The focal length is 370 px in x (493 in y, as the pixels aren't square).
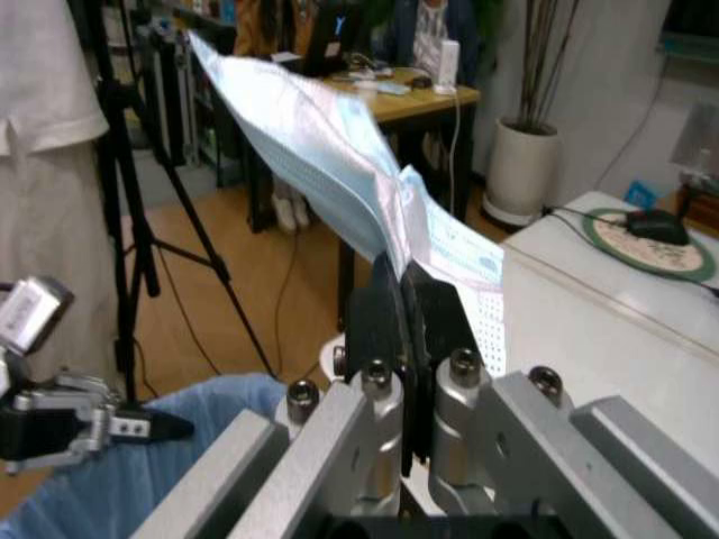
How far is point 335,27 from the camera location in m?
1.638

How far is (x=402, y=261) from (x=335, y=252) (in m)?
1.988

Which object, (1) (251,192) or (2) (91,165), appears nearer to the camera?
(2) (91,165)

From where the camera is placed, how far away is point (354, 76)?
1.685 m

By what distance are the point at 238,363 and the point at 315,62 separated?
1047 millimetres

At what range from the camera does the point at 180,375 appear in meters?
1.410

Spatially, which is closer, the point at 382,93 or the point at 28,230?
the point at 28,230

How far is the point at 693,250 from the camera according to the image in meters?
0.679

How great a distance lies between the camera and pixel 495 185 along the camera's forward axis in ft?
7.885

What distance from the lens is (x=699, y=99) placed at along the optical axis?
1.890m

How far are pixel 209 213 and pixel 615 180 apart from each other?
254.5 cm

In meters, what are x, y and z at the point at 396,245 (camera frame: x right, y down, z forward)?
(0.014, -0.007, 0.129)

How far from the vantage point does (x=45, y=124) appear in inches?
24.72

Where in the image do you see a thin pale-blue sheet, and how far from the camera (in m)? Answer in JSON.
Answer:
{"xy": [327, 136], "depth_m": 0.135}

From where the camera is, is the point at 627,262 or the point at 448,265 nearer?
the point at 448,265

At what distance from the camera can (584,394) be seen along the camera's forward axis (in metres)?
0.433

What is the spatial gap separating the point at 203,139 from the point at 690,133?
2.875 metres

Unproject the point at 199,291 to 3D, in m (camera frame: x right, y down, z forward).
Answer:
(-0.768, 0.071, 1.766)
